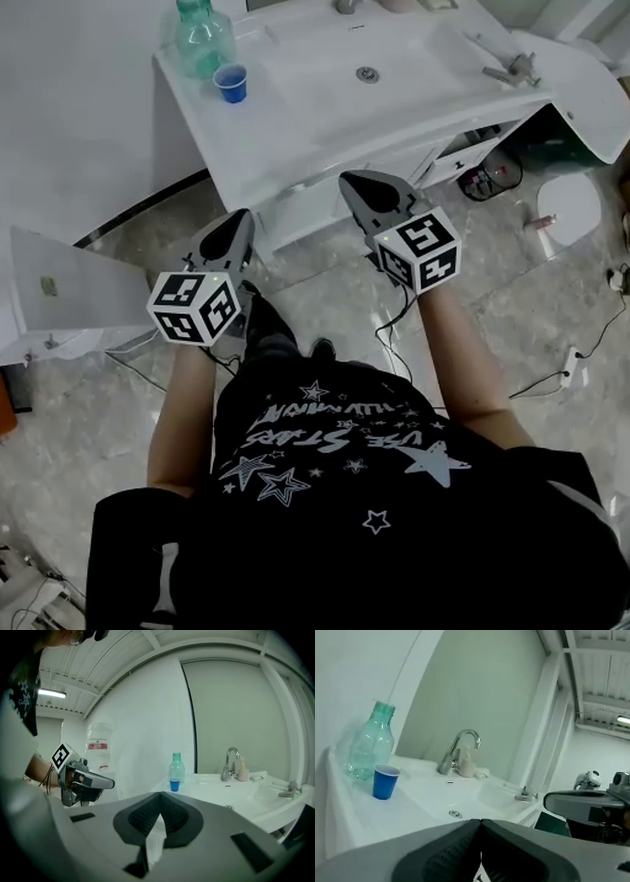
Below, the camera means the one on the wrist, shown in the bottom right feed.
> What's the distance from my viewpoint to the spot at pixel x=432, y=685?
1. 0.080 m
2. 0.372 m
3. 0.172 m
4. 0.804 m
4
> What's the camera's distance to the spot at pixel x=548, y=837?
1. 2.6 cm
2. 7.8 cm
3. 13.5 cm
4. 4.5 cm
2
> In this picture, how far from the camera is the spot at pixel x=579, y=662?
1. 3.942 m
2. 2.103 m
2
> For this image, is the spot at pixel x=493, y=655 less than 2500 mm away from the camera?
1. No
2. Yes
2
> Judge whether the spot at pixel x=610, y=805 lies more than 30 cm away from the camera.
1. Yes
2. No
2
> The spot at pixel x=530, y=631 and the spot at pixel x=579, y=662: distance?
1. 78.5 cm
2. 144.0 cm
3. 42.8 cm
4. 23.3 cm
2
